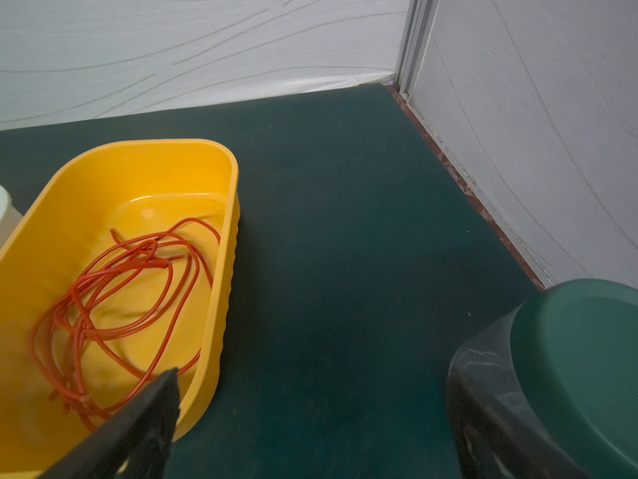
The surface at x=339, y=408 is less than 9.7cm from camera, true? True or false?

false

The surface at x=134, y=25 is less than 20cm from camera, true? True or false?

false

The surface at x=623, y=437 is less than 5.1cm from camera, true? True or false?

false

The surface at x=354, y=216 is less than 20cm from camera, true? True or false?

false

The surface at x=16, y=335 is less than 8cm from camera, true? True or false?

false

The surface at x=243, y=392 is less than 10cm from camera, true? True or false?

false

How far would I have to move to get from the surface at x=134, y=25 to the surface at x=354, y=216 in a straight line?

Estimated: 37.2cm.

